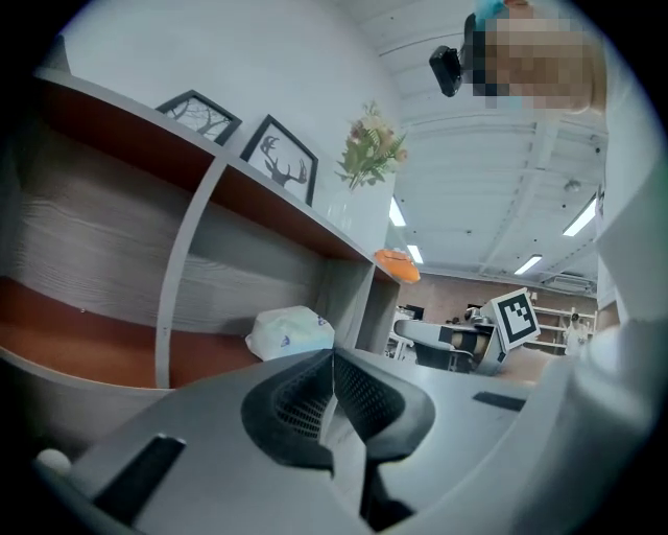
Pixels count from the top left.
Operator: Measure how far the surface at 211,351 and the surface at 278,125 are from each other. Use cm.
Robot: Roughly 41.1 cm.
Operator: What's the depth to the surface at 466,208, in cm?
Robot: Maybe 208.6 cm.
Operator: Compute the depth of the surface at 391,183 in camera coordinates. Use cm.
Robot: I'd estimate 76.5 cm.
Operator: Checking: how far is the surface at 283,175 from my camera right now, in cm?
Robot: Its depth is about 25.0 cm.
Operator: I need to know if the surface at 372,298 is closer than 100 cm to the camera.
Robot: Yes.
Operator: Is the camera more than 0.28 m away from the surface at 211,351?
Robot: No.
